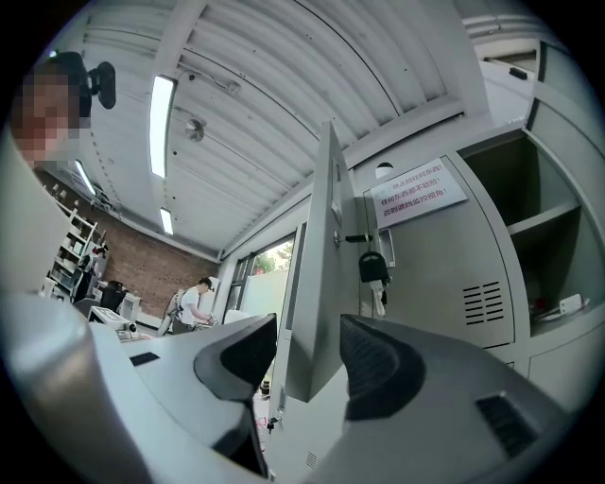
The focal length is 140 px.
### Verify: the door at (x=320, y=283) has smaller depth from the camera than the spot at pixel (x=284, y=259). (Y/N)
Y

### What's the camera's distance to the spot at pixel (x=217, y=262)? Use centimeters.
413.6 centimeters

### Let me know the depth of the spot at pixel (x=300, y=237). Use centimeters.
59.6 centimeters

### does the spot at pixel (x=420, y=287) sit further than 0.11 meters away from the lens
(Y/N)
Y

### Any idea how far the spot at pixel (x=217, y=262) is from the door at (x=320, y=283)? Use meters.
4.952 meters

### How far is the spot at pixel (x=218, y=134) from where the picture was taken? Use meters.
1.167 meters

